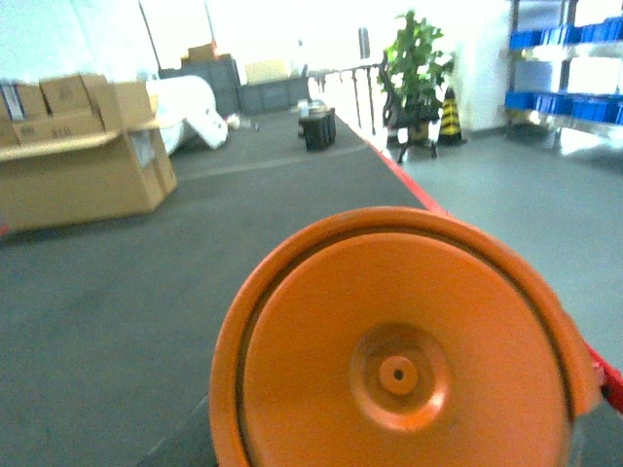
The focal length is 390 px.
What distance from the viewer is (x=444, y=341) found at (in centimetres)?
7.6

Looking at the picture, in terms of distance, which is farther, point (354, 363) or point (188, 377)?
point (188, 377)

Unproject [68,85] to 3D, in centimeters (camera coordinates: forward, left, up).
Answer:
(110.3, 71.3, 44.7)

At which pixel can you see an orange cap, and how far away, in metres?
(399, 355), 0.077 metres

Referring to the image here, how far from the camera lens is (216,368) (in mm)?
74

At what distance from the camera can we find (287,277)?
2.96 inches

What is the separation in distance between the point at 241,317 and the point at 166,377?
540 millimetres

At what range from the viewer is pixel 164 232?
41.07 inches

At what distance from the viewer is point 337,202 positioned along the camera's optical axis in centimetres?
106.5

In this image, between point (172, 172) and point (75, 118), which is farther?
point (172, 172)

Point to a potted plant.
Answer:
(418, 58)

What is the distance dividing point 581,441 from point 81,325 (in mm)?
795

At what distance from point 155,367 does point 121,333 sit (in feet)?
0.433

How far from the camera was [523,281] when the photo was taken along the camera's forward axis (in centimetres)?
7.0

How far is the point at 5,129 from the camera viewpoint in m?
1.137

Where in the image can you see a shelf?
(569, 53)

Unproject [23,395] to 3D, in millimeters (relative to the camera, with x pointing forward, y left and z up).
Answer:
(554, 420, -219)

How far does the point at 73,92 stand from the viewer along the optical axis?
3.643 feet

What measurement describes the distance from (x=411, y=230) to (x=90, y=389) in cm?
61.8

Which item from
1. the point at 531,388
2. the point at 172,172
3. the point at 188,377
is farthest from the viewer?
the point at 172,172
